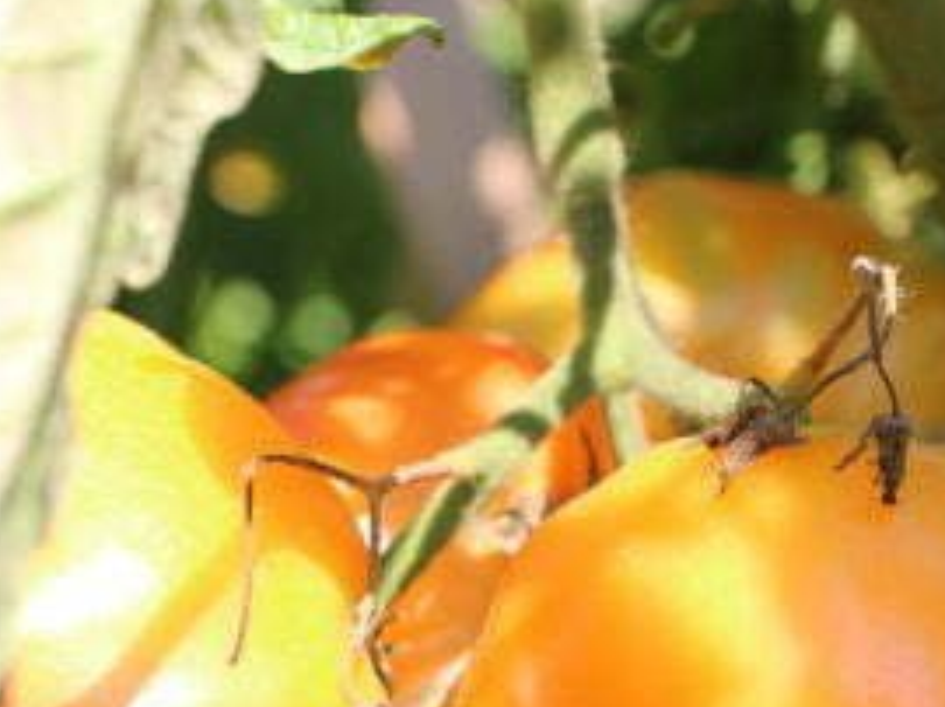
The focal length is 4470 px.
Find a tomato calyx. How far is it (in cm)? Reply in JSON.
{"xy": [820, 376], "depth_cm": 43.5}
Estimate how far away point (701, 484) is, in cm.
40.8
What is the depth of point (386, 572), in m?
0.42
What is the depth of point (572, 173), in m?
0.45
